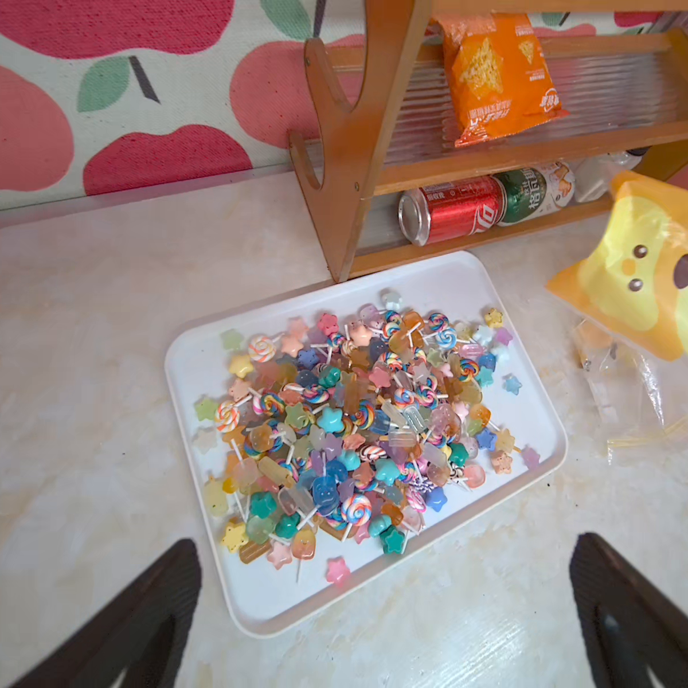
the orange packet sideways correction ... Right by 10 cm.
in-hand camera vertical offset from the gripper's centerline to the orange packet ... Up by 13 cm.
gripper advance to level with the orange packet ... 33 cm.
